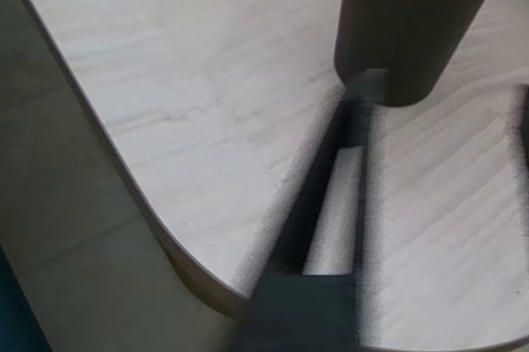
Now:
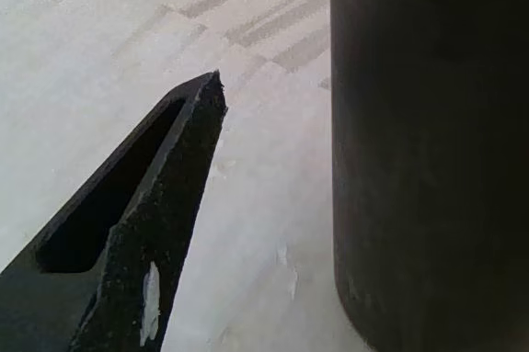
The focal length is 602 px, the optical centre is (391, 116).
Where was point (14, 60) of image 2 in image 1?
out of view
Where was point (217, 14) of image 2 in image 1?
out of view
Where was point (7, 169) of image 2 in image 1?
out of view
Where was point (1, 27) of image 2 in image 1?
out of view
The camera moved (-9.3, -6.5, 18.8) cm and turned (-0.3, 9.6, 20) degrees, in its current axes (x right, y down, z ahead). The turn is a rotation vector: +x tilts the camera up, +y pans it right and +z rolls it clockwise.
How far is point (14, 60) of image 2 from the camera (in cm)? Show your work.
In image 1: out of view, so can't triangulate
Depth ~ 19.6 cm
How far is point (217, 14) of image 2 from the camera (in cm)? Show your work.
In image 1: out of view, so can't triangulate
Depth ~ 22.5 cm
